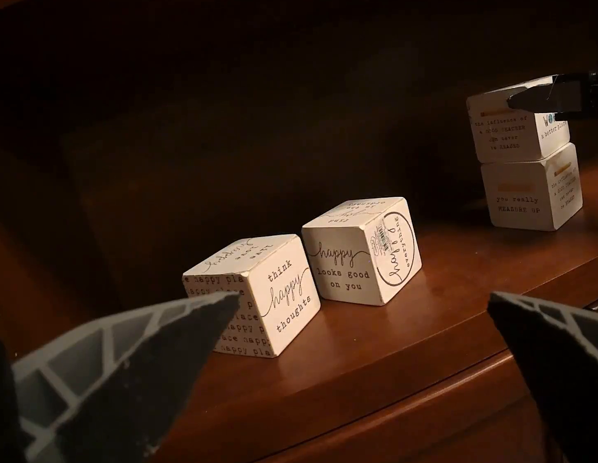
Tell me how much more distant pixel <359, 6> is than pixel <35, 254>.
(A) 0.040 m
(B) 0.077 m
Answer: (B)
Tell me how much more distant pixel <103, 169> is than pixel <452, 312>.
(A) 0.111 m
(B) 0.205 m
Answer: (B)
Tell me how much more distant pixel <216, 247> is than pixel <229, 273>.
(A) 0.229 m
(B) 0.493 m
Answer: (A)
Estimate depth: pixel <282, 208>.
(A) 0.359 m
(B) 0.547 m
(C) 0.154 m
(D) 0.235 m
Answer: (B)
If I drew a straight line from pixel <216, 247> to pixel <103, 169>, how long would it be?
(A) 0.464 m
(B) 0.171 m
(C) 0.282 m
(D) 0.104 m
Answer: (B)
How far would I have to move to get from pixel <359, 6> to pixel <452, 312> in a straight line?
(A) 0.811 m
(B) 0.374 m
(C) 0.172 m
(D) 0.079 m
Answer: (B)
How far is pixel <229, 273> to pixel <282, 208>?
(A) 0.132 m
(B) 0.239 m
Answer: (B)
